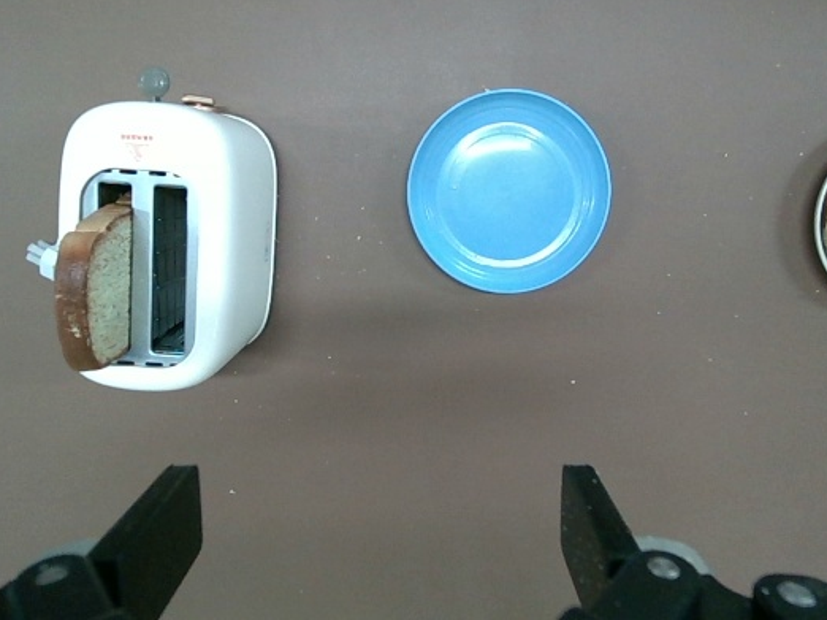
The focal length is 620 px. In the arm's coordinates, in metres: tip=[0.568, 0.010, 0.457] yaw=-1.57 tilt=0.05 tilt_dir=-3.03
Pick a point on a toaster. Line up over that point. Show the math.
Toaster: pixel (219, 241)
Going straight down, the gripper lands at: (410, 243)
Error right in the picture ≈ -0.141 m
Error up in the picture ≈ 0.026 m
Picture right, in the arm's axes = (cos(yaw), sin(yaw)) = (cos(-1.57), sin(-1.57)) = (0.001, -1.000)
Picture up, in the arm's axes = (-sin(yaw), cos(yaw)) = (1.000, 0.001)
Move = error right · picture right + error up · picture up = -0.141 · (0.001, -1.000) + 0.026 · (1.000, 0.001) = (0.026, 0.141) m
New position = tip + move = (0.568, 0.010) + (0.026, 0.141) = (0.594, 0.151) m
Length of the move = √(0.026² + 0.141²) = 0.143 m
Lined up to begin with (within 0.02 m)? 0.143 ≥ 0.02, so no
